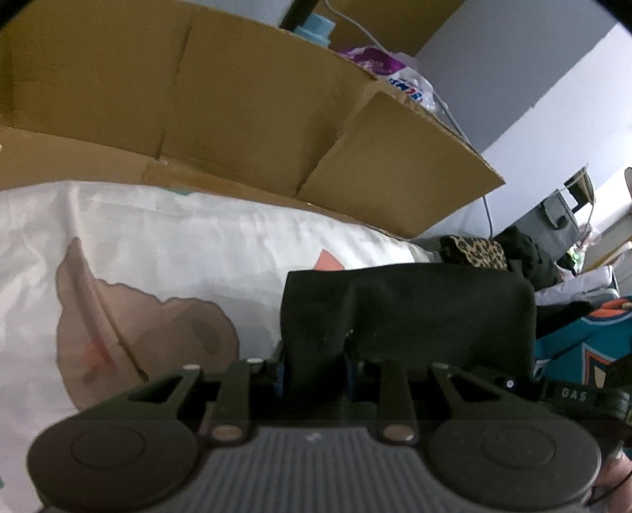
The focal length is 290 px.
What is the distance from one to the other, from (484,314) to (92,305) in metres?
0.329

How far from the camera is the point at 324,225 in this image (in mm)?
396

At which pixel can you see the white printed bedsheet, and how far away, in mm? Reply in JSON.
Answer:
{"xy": [178, 253], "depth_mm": 275}

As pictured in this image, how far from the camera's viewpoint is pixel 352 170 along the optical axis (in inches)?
14.31

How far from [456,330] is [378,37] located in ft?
1.978

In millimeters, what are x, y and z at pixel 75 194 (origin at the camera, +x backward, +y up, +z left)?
(-232, 91, 265)

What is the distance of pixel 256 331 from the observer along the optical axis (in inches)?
11.06

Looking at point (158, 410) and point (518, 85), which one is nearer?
point (158, 410)

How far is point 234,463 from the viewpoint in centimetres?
4.8

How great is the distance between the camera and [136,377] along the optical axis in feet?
0.639

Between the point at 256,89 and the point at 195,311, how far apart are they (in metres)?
0.248

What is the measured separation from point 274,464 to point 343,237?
366 mm

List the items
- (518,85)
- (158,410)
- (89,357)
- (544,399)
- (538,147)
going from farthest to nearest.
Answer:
(538,147)
(518,85)
(89,357)
(544,399)
(158,410)

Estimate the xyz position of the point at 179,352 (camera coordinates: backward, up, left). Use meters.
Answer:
(-0.229, -0.067, 0.118)

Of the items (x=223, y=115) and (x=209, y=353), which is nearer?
(x=209, y=353)

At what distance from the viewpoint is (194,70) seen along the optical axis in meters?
0.244

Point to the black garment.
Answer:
(407, 312)

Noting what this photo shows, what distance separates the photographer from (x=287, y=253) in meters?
0.347

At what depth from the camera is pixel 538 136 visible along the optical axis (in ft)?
1.037

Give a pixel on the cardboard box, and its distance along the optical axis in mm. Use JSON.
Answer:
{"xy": [245, 107], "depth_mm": 293}
